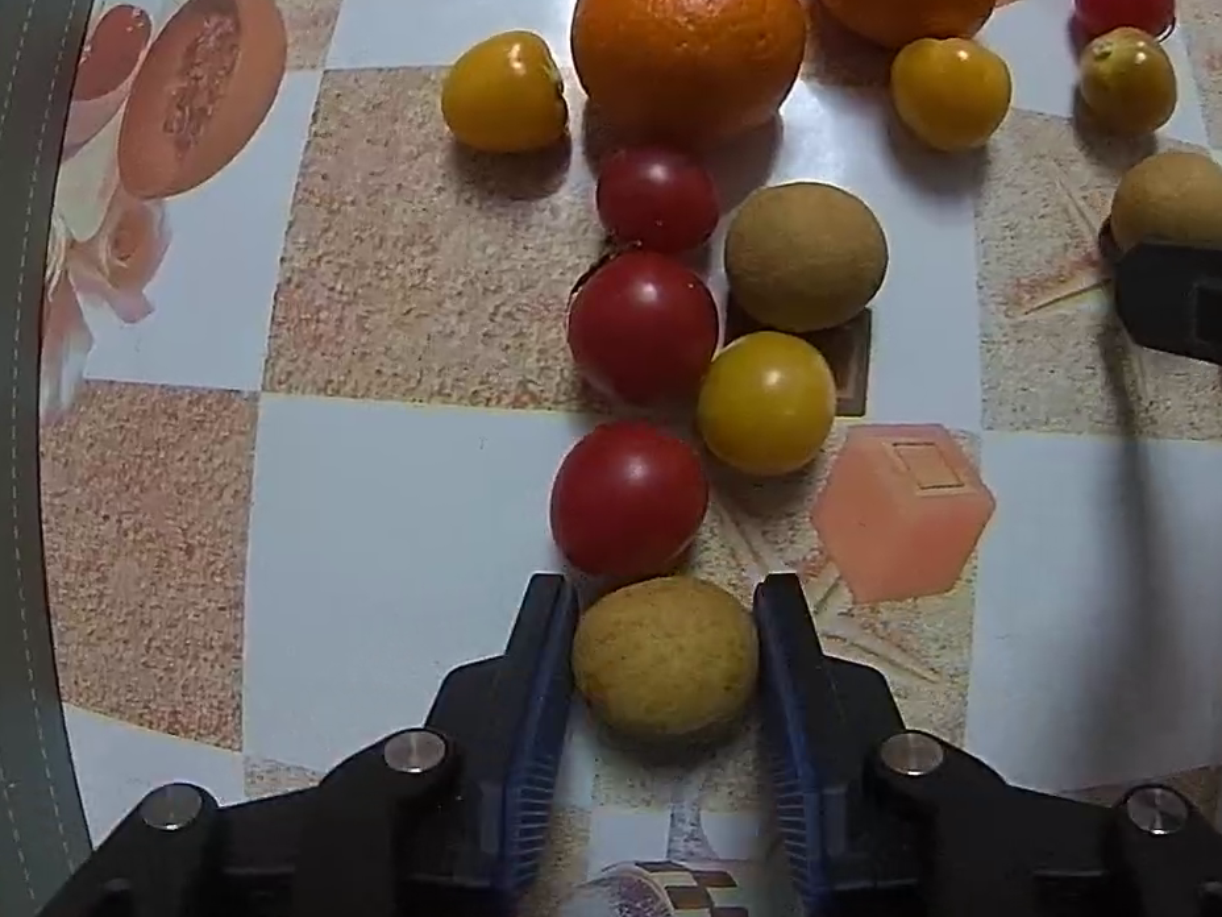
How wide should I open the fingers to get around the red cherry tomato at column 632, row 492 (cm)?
2.2 cm.
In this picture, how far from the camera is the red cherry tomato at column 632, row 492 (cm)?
11.3 cm.
